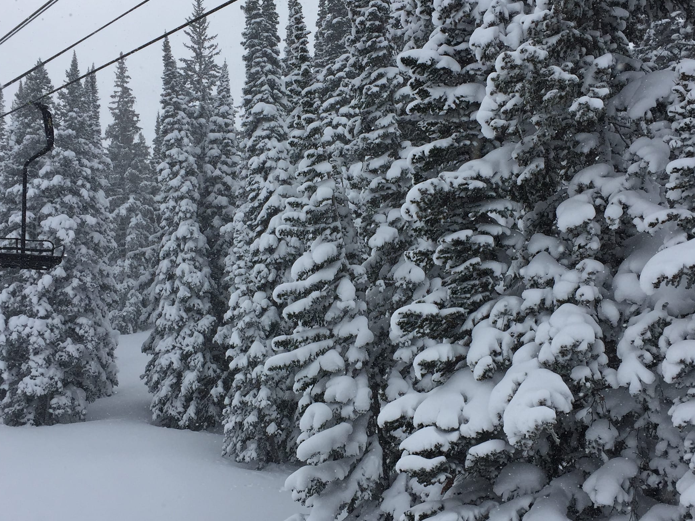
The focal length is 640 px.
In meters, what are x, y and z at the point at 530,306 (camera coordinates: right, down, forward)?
(3.01, 0.75, 10.45)

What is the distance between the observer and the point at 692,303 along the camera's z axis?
9509mm

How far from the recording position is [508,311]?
1086cm

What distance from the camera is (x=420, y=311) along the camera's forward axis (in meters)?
11.8

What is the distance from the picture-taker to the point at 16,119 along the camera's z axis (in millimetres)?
38734

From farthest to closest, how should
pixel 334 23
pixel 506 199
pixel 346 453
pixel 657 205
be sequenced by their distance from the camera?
pixel 334 23 > pixel 346 453 > pixel 506 199 > pixel 657 205

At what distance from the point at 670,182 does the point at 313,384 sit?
991 centimetres

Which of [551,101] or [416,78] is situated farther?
[416,78]

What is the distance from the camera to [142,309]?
203 feet

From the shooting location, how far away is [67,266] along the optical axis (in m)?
36.1

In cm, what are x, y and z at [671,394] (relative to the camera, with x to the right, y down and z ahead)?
(491, 204, 957)

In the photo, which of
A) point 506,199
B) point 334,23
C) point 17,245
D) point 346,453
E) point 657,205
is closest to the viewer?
point 657,205

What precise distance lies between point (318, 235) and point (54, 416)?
85.1 feet

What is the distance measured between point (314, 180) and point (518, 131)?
6140 mm

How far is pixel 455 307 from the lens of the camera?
471 inches

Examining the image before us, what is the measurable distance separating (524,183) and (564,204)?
0.98 m

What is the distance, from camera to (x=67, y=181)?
3675 cm

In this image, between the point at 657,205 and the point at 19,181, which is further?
the point at 19,181

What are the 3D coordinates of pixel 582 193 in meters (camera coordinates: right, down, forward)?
(3.82, -1.09, 10.29)

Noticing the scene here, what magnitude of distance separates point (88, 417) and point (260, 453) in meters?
14.1

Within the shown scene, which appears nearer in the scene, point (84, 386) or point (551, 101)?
point (551, 101)

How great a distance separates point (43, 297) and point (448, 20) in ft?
98.1

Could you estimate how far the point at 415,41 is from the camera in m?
15.7
